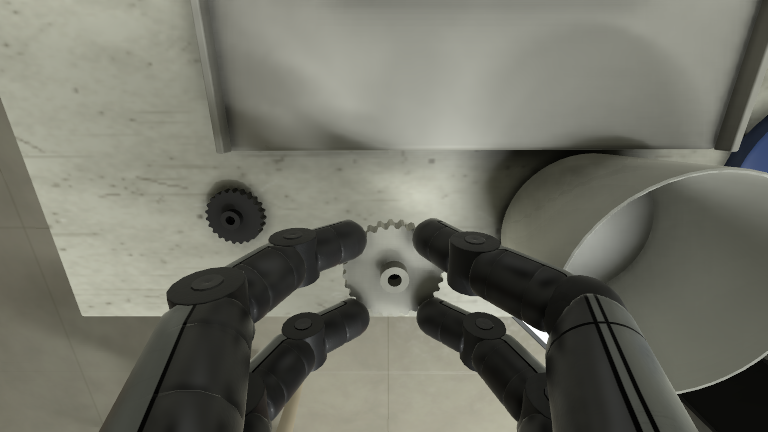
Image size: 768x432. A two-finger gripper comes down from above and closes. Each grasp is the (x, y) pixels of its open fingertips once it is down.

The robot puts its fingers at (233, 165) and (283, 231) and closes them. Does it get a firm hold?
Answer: No

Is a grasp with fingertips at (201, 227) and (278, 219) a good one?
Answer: Yes

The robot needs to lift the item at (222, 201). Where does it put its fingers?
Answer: [[205, 178], [267, 249]]

